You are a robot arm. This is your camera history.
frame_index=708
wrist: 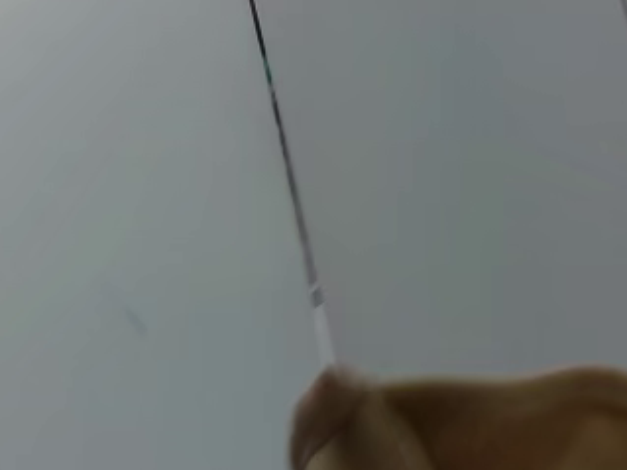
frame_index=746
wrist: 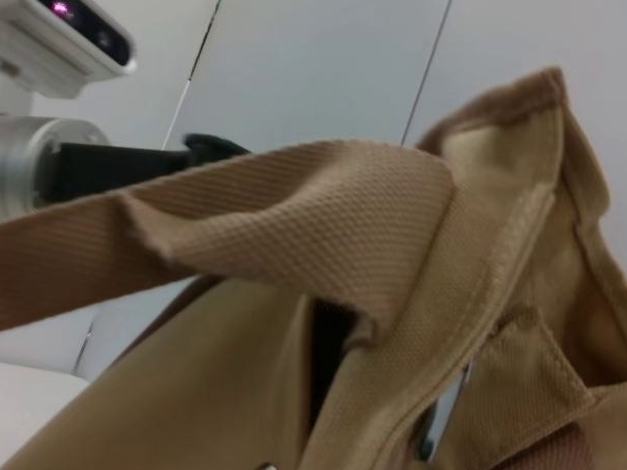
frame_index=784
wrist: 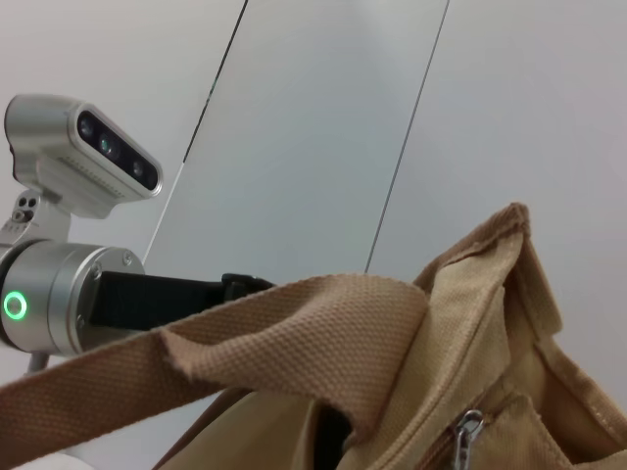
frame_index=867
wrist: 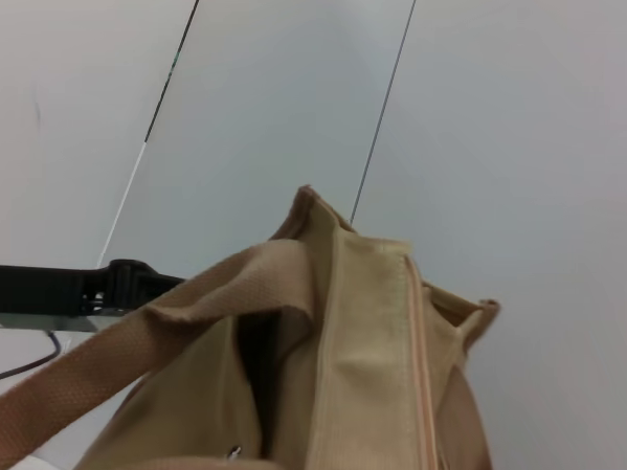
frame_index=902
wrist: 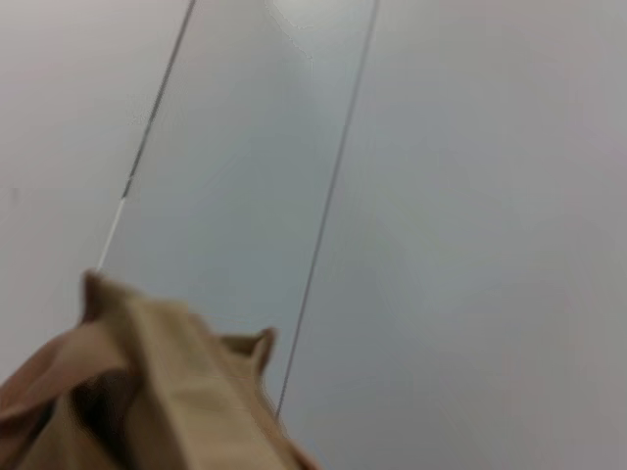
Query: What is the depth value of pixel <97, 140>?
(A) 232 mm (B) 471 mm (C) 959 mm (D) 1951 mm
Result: C
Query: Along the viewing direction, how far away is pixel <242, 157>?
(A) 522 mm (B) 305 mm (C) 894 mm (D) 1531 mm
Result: C
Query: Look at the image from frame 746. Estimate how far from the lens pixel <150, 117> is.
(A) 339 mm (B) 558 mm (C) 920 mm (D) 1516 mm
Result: C
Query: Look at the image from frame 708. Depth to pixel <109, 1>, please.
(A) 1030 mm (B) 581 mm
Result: A
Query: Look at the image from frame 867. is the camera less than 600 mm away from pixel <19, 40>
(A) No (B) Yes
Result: A
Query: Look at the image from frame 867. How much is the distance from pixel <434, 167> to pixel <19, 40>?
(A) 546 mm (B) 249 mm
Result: A
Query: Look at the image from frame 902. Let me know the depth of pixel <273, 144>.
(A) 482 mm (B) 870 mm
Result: B
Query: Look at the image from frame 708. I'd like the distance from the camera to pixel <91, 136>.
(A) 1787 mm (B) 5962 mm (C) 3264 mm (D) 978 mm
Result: D
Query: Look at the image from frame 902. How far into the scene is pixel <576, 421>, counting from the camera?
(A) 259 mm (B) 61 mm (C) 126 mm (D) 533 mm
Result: D
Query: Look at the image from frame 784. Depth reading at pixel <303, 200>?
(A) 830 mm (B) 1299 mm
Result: A
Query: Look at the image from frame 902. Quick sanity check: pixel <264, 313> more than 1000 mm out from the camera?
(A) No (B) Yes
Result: A
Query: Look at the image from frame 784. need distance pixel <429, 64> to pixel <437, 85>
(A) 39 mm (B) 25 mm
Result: A
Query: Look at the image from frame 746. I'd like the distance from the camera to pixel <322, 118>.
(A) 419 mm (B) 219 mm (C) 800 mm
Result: C
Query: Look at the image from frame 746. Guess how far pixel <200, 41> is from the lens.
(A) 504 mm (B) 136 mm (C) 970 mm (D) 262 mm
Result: C
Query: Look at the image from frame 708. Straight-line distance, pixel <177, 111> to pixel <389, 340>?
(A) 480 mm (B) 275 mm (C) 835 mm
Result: B
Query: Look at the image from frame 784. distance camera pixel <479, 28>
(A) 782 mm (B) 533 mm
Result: A
